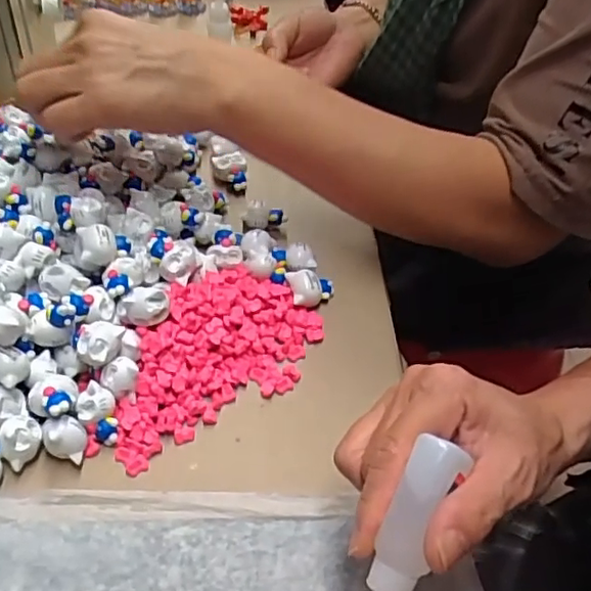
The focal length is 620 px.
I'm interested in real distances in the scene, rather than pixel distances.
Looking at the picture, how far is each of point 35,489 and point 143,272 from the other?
0.141 m

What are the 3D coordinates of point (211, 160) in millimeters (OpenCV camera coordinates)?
(-68, -109, 498)

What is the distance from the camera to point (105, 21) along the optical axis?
14.76 inches

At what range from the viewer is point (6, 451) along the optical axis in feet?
1.050

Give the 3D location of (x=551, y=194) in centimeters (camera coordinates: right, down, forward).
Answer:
(15.6, -6.1, 38.4)

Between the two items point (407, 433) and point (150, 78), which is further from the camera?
point (150, 78)

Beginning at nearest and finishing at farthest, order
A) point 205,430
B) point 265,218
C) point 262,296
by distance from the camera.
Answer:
point 205,430
point 262,296
point 265,218

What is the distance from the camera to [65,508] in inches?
12.53

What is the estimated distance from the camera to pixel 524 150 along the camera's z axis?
0.380m

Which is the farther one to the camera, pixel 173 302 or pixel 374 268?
pixel 374 268

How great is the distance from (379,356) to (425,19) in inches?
10.89

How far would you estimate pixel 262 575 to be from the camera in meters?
0.308

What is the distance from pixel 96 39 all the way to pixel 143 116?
51mm

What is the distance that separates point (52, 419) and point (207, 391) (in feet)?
0.293

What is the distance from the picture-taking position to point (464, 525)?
0.733ft

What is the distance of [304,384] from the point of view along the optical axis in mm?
383

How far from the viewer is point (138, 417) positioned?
345 millimetres

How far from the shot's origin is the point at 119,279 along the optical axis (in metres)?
0.372

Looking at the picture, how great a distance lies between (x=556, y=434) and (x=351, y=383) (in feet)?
0.464

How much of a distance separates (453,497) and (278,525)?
126 millimetres

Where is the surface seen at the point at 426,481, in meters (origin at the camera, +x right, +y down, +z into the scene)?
(0.049, 0.070, 0.231)

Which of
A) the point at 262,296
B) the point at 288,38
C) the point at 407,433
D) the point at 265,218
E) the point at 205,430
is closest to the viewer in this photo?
the point at 407,433
